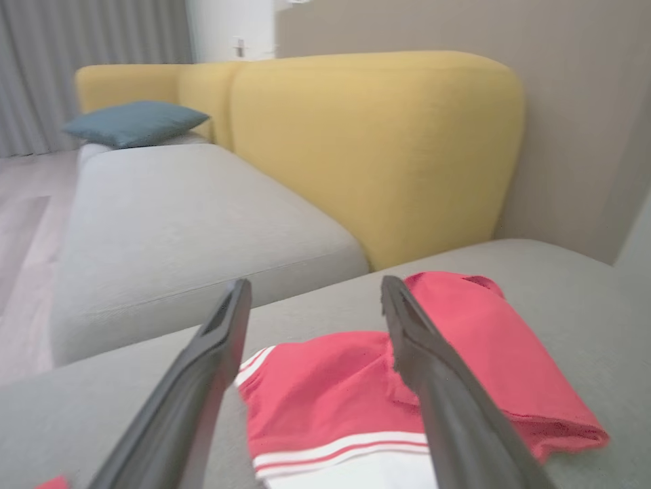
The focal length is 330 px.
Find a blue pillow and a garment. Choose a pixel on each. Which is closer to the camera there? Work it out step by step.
Blue pillow: pixel (134, 124), depth: about 136.7 cm
Garment: pixel (336, 430), depth: about 25.6 cm
Compare the depths: 25.6 < 136.7
Closer to the camera: garment
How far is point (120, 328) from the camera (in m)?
0.475
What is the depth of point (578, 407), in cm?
24.9
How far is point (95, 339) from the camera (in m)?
0.465
